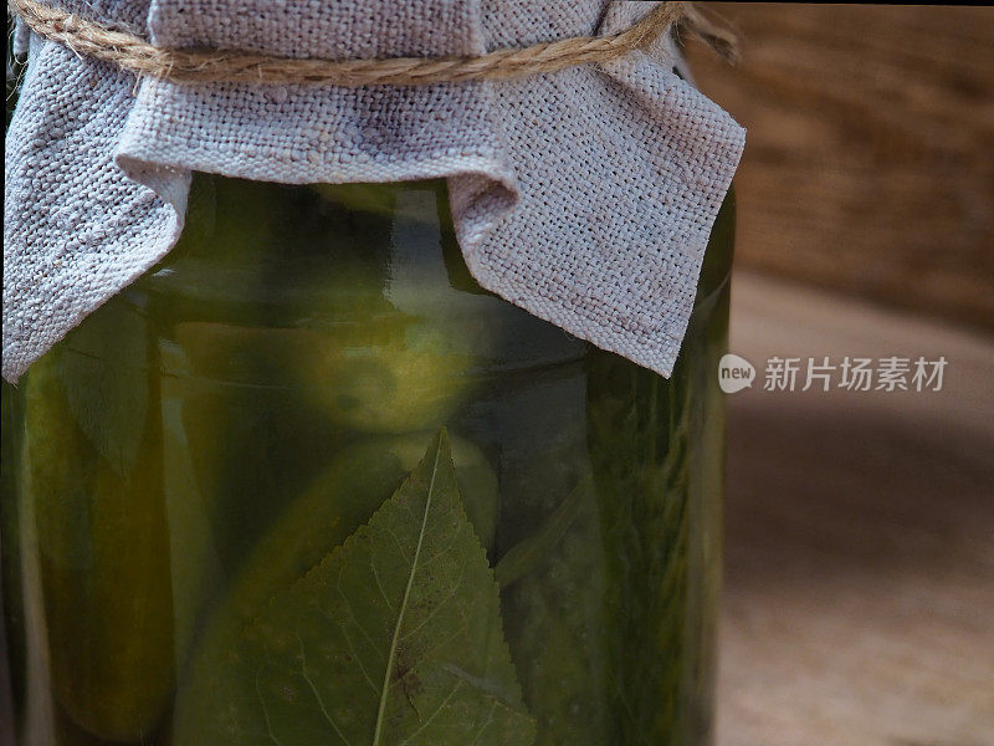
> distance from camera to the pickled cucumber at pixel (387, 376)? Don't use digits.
two hundred ninety-eight millimetres
